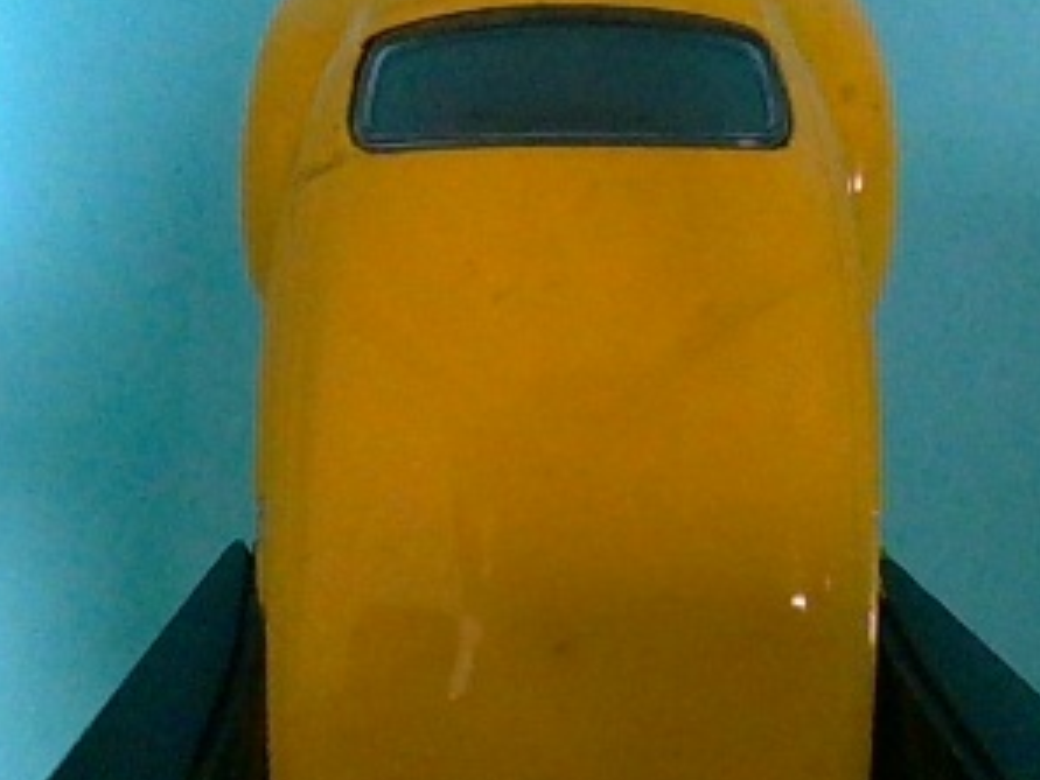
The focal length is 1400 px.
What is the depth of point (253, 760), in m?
0.081
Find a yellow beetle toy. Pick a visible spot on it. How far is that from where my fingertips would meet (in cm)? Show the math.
Where the fingertips would meet: at (524, 559), depth ~ 10.2 cm
Yellow beetle toy: at (569, 456), depth ~ 7.7 cm
Ahead = object depth - fingertip depth = 7.7 - 10.2 = -2.5 cm
Right of the fingertips ~ 0.0 cm
Down from the fingertips ~ -1.1 cm
Straight-line distance = sqrt(ahead**2 + right**2 + down**2) = sqrt((-2.5)**2 + 0.0**2 + (-1.1)**2) = 2.7 cm
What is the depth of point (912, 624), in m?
0.084
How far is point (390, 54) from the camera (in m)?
0.086
